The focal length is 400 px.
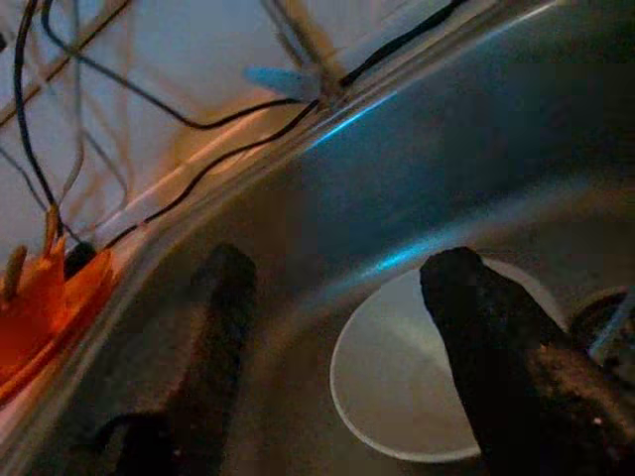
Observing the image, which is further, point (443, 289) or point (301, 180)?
point (301, 180)

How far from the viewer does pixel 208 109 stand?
1.518 ft

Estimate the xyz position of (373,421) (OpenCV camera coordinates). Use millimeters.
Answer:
(39, 133, 275)

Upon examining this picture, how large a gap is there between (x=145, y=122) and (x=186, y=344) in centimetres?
47.9

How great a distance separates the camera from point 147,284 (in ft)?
1.257

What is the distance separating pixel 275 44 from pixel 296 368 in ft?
1.140

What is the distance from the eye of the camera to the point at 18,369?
36.6cm

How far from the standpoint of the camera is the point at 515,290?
75 mm

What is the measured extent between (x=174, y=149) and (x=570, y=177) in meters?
0.434

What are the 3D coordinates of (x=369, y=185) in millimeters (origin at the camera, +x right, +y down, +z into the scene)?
(51, -47, 391)

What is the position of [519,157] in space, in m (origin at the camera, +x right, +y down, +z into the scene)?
(0.183, -0.069, 0.357)

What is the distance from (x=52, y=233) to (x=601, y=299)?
474 millimetres

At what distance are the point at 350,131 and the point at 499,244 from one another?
0.180 m

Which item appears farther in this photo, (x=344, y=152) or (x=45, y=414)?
(x=344, y=152)

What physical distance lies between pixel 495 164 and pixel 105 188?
481mm

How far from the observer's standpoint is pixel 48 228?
36.0cm

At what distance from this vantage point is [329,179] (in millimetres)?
392

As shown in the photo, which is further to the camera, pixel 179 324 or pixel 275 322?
pixel 275 322

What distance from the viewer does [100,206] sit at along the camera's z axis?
0.543 metres

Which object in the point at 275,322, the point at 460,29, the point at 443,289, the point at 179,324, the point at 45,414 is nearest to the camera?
the point at 179,324

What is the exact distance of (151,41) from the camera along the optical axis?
42.2 cm

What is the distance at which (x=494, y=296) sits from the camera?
7.3 cm

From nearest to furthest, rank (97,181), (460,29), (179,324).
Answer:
1. (179,324)
2. (460,29)
3. (97,181)
